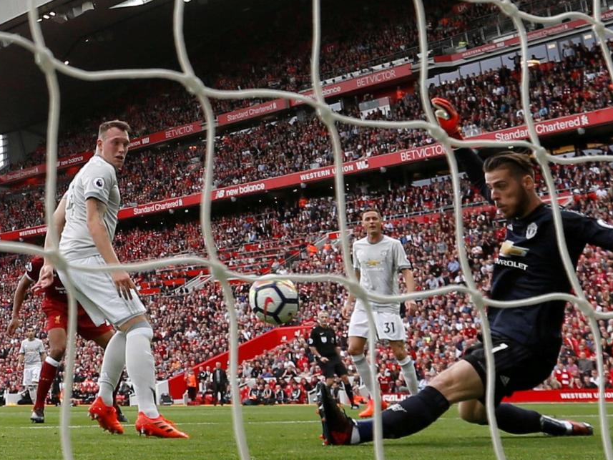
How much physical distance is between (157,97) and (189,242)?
916 centimetres

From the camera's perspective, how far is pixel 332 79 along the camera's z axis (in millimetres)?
29515

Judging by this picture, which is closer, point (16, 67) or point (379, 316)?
point (379, 316)

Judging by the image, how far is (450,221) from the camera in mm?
21900

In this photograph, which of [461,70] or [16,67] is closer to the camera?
[461,70]

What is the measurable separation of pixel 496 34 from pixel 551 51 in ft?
6.42

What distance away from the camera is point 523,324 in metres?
3.36

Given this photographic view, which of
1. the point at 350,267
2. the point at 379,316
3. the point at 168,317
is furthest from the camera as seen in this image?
the point at 168,317

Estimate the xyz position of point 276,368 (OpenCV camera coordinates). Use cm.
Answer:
(-70, 327, 1828)

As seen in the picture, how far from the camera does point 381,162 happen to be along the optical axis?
25.7m

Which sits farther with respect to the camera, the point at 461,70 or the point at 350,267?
the point at 461,70

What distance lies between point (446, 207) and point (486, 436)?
1841 centimetres

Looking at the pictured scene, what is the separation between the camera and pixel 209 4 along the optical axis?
31.0 m

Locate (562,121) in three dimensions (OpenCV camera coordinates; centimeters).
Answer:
(751, -319, 2257)

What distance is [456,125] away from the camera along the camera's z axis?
3485 mm

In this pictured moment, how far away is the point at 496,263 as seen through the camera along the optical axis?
3676 mm

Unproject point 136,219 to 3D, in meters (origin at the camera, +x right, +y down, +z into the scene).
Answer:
(-7.22, -0.42, 33.35)

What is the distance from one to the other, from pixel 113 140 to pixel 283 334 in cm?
1793

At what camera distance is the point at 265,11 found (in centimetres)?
3283

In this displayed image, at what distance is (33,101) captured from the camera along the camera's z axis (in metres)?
37.1

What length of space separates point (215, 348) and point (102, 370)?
17.2 metres

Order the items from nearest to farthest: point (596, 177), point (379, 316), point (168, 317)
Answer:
point (379, 316) < point (596, 177) < point (168, 317)

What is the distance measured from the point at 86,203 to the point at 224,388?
1278cm
